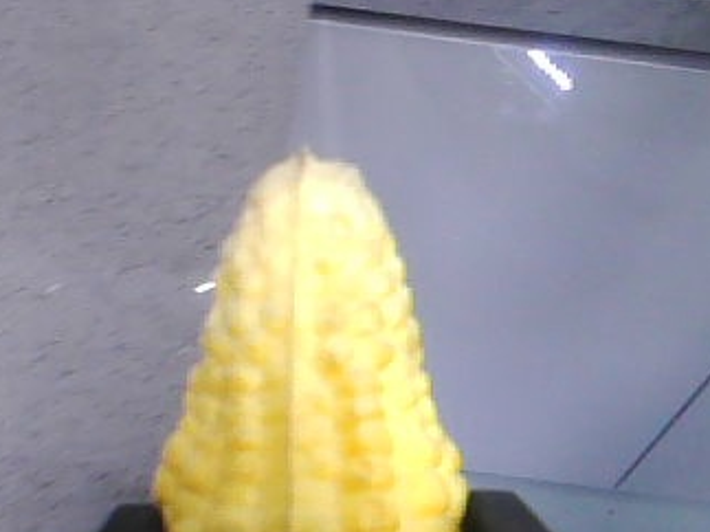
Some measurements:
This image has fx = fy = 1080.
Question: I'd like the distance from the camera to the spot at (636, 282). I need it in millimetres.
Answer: Somewhere near 915 mm.

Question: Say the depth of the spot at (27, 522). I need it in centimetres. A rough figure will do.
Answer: Estimated at 42 cm.

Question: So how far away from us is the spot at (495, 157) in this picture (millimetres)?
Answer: Looks like 789 mm.

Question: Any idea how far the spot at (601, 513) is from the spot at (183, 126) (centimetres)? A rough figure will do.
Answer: Just about 95 cm.

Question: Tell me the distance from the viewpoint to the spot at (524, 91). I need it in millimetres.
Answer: 729 mm or so.

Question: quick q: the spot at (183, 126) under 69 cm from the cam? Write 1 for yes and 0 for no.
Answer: 1

